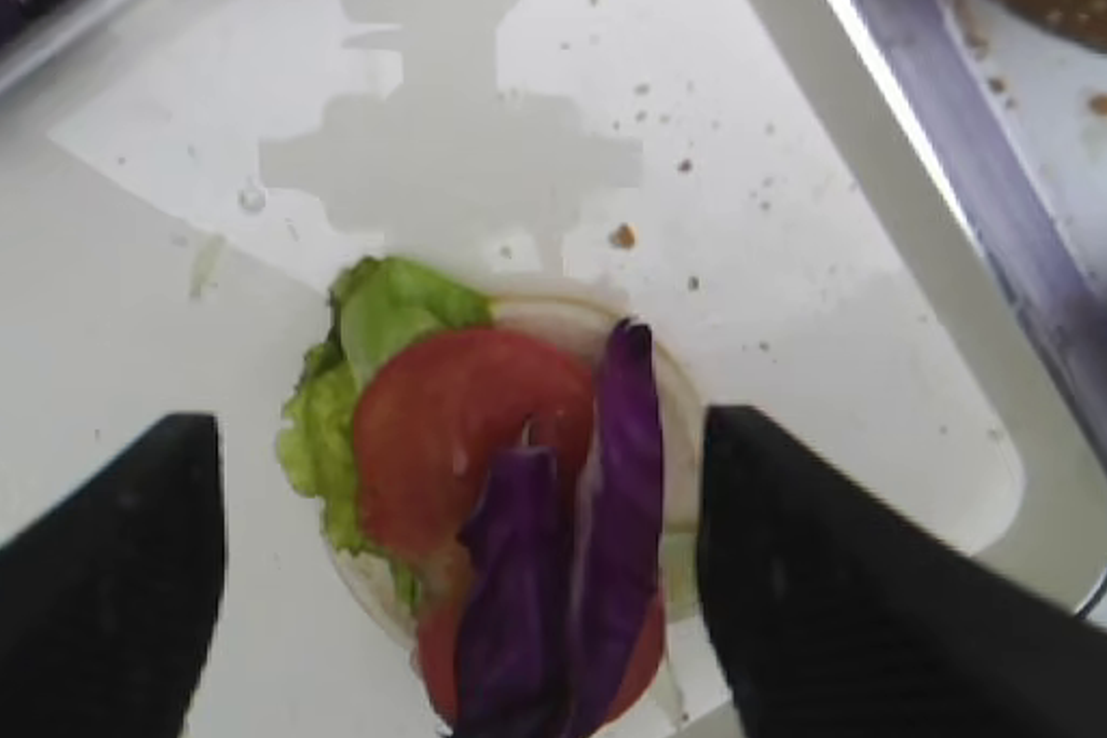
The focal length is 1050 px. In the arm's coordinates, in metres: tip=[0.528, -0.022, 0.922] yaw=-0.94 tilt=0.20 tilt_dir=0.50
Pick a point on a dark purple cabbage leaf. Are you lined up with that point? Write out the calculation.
Dark purple cabbage leaf: at (518, 534)
Spot straight below the gripper: (441, 274)
Error right in the picture ≈ 0.015 m
Error up in the picture ≈ -0.046 m
Picture right, in the arm's axes = (cos(yaw), sin(yaw)) = (cos(-0.94), sin(-0.94)) = (0.590, -0.808)
Picture up, in the arm's axes = (-sin(yaw), cos(yaw)) = (0.808, 0.590)
Move = error right × picture right + error up × picture up = 0.015 × (0.590, -0.808) + (-0.046) × (0.808, 0.590) = (-0.028, -0.039) m
Goal = tip + move = (0.528, -0.022) + (-0.028, -0.039) = (0.500, -0.061) m
Length of the move = √((-0.028)² + (-0.039)²) = 0.048 m
Lined up (within 0.02 m)? 0.048 ≥ 0.02, so no
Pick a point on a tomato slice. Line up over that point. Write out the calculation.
Tomato slice: at (456, 400)
Spot straight below the gripper: (441, 274)
Error right in the picture ≈ 0.003 m
Error up in the picture ≈ -0.022 m
Picture right, in the arm's axes = (cos(yaw), sin(yaw)) = (cos(-0.94), sin(-0.94)) = (0.590, -0.808)
Picture up, in the arm's axes = (-sin(yaw), cos(yaw)) = (0.808, 0.590)
Move = error right × picture right + error up × picture up = 0.003 × (0.590, -0.808) + (-0.022) × (0.808, 0.590) = (-0.016, -0.015) m
Goal = tip + move = (0.528, -0.022) + (-0.016, -0.015) = (0.512, -0.037) m
Length of the move = √((-0.016)² + (-0.015)²) = 0.022 m
Lined up before moving (within 0.02 m)? 0.022 ≥ 0.02, so no
